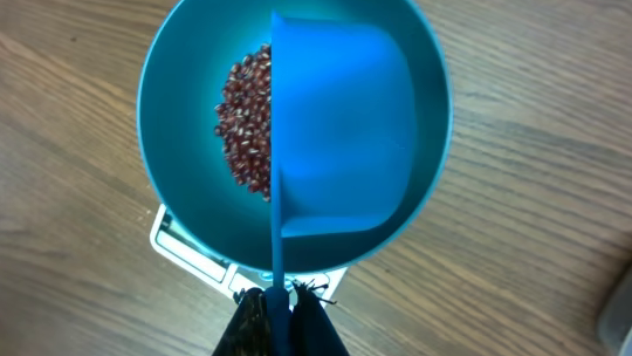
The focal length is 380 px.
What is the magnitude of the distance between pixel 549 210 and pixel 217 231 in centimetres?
22.6

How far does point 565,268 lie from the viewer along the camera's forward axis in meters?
0.275

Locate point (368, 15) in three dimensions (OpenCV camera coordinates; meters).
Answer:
(0.029, -0.090, 0.211)

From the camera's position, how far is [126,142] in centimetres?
32.2

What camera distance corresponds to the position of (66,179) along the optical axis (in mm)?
336

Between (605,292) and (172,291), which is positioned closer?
(605,292)

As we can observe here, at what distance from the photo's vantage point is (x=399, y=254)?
293 millimetres

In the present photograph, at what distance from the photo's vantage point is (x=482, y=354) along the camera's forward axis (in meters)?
0.290

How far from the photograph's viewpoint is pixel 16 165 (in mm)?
343

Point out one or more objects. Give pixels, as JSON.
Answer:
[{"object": "blue scoop", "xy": [343, 125]}]

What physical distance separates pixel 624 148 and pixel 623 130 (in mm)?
12

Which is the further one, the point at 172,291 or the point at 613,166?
the point at 172,291

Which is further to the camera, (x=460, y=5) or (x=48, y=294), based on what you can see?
(x=48, y=294)

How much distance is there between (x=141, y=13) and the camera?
1.012 feet

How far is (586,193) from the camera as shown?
268 millimetres

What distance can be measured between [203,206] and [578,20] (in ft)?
0.898

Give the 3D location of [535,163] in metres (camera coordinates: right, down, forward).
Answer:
(0.151, -0.010, 0.271)

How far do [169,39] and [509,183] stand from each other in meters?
0.244
